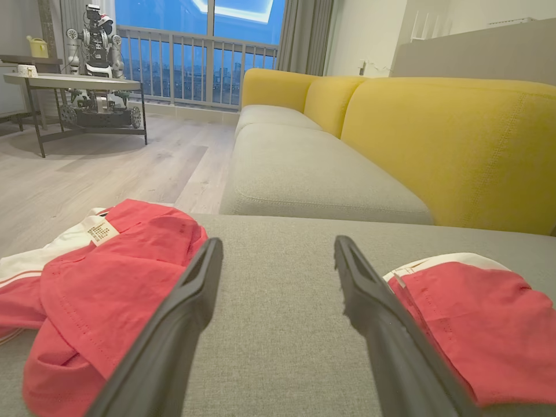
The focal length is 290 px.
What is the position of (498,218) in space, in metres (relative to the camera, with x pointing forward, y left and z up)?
(0.681, -0.531, -0.025)

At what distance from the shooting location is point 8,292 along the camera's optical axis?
26.6 cm

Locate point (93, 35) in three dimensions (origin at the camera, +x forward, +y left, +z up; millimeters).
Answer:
(2116, 1446, 1361)

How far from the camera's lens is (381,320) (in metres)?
0.071

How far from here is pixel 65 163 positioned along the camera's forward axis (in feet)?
5.248

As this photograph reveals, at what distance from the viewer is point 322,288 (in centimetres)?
33.6

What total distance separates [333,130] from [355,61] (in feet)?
3.149

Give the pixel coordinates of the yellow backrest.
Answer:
(461, 145)

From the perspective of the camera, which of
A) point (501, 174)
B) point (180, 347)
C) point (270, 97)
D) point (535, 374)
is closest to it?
point (180, 347)

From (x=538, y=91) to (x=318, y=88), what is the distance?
1.686 metres

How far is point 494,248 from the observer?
19.20 inches

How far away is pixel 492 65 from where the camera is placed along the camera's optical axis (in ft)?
3.219

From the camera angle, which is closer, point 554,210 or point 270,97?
point 554,210

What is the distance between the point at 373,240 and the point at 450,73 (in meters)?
1.125

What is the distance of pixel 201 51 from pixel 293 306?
11.786 ft

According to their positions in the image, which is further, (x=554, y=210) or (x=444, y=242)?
(x=554, y=210)

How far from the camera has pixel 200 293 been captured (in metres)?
0.082

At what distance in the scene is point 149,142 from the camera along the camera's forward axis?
2180mm
